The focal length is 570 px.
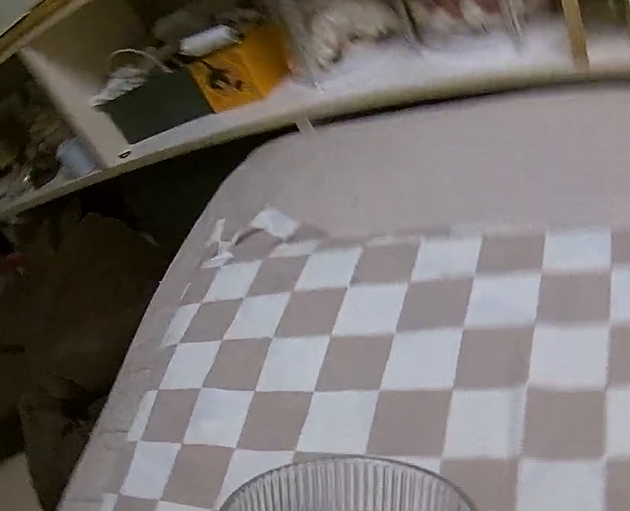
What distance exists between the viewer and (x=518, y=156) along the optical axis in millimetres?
481

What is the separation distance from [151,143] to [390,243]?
1.939ft

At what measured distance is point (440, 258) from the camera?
34.9cm

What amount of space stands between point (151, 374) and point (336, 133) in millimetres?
367

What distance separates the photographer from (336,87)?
70.2 cm

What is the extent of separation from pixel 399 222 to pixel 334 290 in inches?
5.42

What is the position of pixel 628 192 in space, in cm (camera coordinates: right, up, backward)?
(24.1, 6.0, -39.6)

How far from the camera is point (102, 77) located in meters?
0.858

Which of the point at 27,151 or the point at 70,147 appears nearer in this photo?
the point at 70,147

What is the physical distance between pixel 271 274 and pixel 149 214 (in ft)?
2.014

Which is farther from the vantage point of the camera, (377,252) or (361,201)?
(361,201)

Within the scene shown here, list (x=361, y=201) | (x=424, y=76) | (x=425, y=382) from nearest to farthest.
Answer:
(x=425, y=382), (x=361, y=201), (x=424, y=76)

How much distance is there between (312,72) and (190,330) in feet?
1.441

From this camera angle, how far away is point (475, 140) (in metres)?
0.524

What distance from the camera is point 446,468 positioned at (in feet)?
0.816

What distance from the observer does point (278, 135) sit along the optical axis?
764 mm

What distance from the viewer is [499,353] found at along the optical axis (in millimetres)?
282

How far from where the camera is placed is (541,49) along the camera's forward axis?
57.8 centimetres

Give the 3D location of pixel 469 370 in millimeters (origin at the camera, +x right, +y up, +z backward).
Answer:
(81, -59, -283)

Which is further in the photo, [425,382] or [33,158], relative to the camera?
[33,158]

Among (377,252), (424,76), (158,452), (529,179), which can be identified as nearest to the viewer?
(158,452)

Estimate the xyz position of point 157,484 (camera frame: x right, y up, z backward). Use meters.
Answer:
(-0.097, -0.134, -0.313)

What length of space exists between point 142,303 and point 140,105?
1.134 ft
